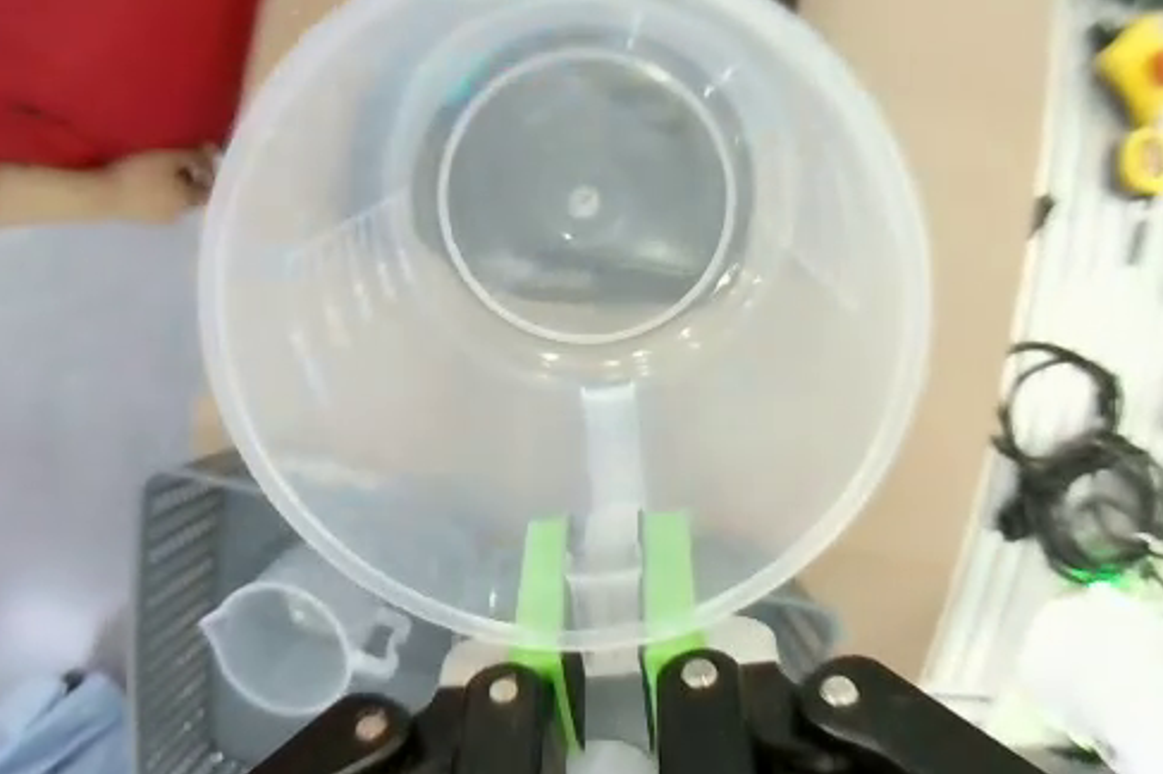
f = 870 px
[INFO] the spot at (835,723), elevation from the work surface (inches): 20.3
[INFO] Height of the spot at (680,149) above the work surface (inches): 16.5
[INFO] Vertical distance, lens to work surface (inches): 23.8
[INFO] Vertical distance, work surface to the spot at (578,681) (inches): 19.5
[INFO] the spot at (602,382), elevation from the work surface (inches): 16.5
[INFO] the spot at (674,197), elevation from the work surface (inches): 16.3
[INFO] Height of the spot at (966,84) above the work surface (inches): 0.0
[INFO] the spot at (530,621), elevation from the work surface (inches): 19.6
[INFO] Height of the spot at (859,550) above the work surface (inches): 0.0
